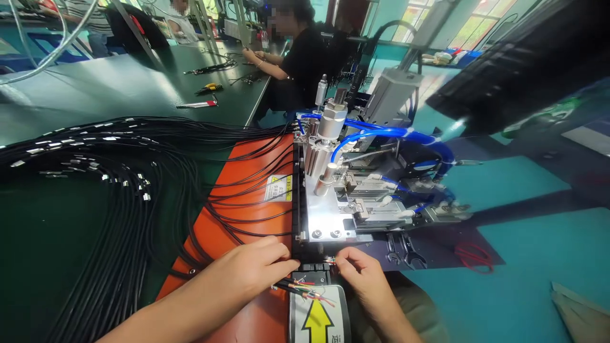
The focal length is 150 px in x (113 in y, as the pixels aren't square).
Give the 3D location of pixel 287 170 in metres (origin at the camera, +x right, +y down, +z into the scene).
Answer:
(-0.045, -0.008, 0.340)

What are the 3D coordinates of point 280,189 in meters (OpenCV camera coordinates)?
(-0.053, 0.044, 0.299)

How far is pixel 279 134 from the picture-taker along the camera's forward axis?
42.1cm

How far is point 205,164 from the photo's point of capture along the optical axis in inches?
12.78

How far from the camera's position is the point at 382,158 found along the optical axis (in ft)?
1.06

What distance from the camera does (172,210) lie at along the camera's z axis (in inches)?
9.95

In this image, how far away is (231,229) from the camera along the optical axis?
8.87 inches

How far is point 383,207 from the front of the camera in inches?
10.17

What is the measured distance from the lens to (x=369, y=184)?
298 millimetres

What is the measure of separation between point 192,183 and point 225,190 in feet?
0.22

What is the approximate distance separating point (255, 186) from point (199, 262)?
0.16m

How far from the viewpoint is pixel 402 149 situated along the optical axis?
25.9cm

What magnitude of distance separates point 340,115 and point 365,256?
245mm

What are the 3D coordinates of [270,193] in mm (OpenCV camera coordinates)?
(-71, 53, 290)

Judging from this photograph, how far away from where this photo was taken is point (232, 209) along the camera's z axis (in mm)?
253

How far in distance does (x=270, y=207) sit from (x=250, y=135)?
27.6cm
